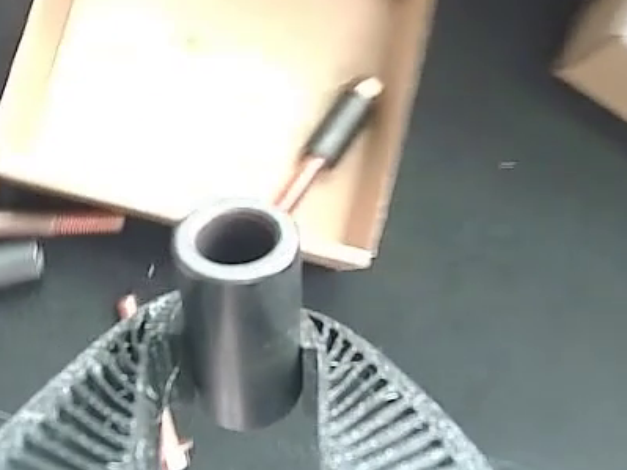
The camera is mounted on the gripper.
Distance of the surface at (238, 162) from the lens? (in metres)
The surface at (238, 162) sits about 0.329 metres away.
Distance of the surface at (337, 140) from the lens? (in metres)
The surface at (337, 140) sits about 0.327 metres away.
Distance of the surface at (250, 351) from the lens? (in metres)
The surface at (250, 351) sits about 0.113 metres away.
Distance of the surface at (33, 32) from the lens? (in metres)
The surface at (33, 32) sits about 0.272 metres away.
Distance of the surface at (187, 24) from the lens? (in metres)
The surface at (187, 24) sits about 0.330 metres away.
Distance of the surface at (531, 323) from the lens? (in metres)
The surface at (531, 323) sits about 0.364 metres away.
